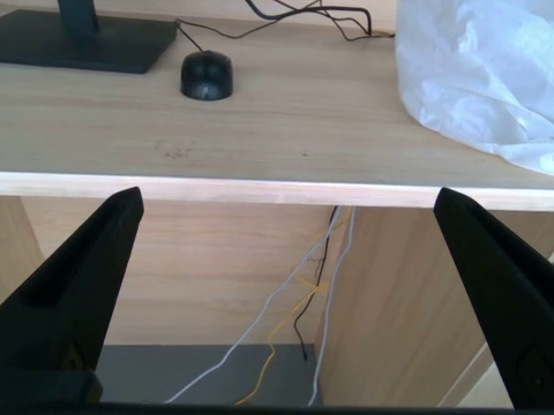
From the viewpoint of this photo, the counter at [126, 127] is 310mm away.
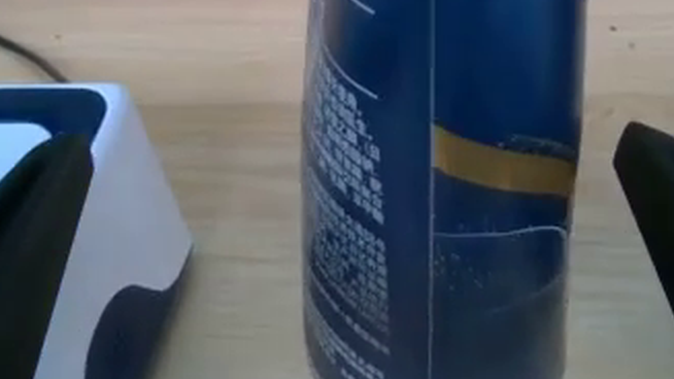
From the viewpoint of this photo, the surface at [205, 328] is 198mm away.
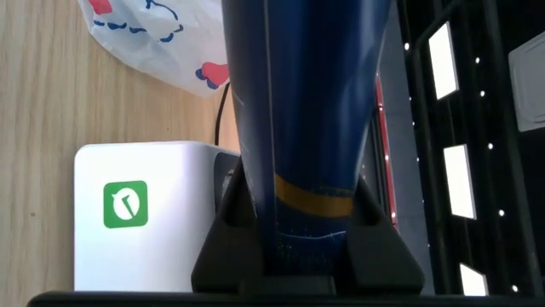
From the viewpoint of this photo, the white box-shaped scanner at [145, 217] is 104mm away.
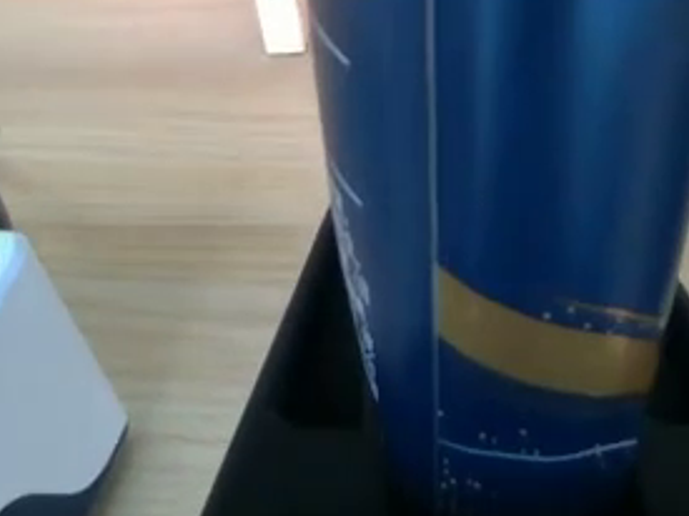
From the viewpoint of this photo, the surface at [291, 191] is 274mm away.
